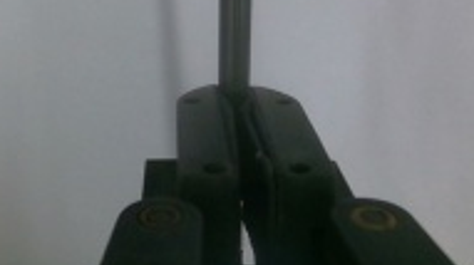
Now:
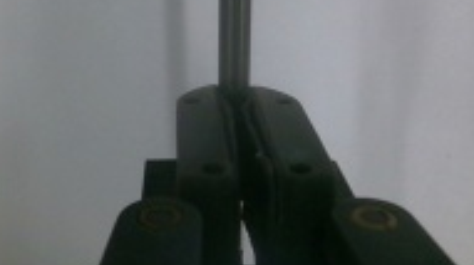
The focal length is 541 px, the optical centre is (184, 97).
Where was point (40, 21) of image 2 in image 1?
[25, 54]
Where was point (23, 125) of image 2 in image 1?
[13, 152]
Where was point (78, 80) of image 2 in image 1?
[62, 107]
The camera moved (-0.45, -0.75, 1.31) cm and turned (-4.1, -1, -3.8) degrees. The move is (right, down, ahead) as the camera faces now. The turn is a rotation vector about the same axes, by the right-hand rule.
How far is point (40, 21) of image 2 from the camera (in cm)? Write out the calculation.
Match in image 1: (25, 54)
Lens distortion: small
With the camera's turn undone = (25, 54) rotated by (4.1, 1, 3.8) degrees = (38, 5)
Disparity in y = 5 − 21 = -16 px
Pixels from centre = 5 − 97 = -92 px
Depth = (focal length × move down − pixels from centre × move ahead) / disparity = (541 × (-0.75) − (-92) × 1.31) / (-16) = (-405.75 − (-120.52)) / (-16) = -285.23 / (-16) = 17.8 cm
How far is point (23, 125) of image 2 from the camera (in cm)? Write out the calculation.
Match in image 1: (13, 152)
Lens distortion: small
With the camera's turn undone = (13, 152) rotated by (4.1, 1, 3.8) degrees = (22, 102)
Disparity in y = 102 − 125 = -23 px
Pixels from centre = 102 − 97 = 5 px
Depth = (focal length × move down − pixels from centre × move ahead) / disparity = (541 × (-0.75) − 5 × 1.31) / (-23) = (-405.75 − 6.55) / (-23) = -412.3 / (-23) = 17.9 cm
